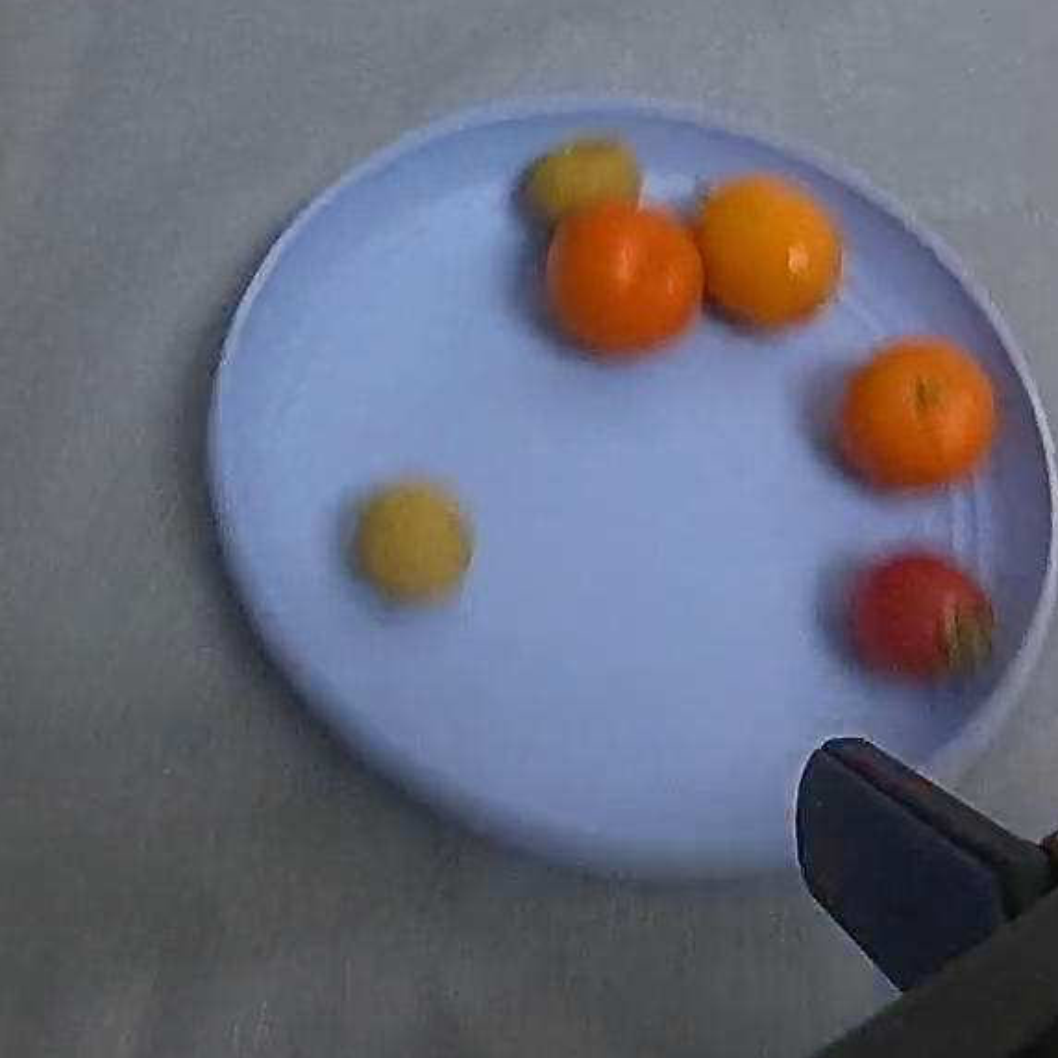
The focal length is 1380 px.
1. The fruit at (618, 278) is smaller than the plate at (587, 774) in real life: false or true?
True.
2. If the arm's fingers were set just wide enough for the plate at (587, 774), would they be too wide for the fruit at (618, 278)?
Yes.
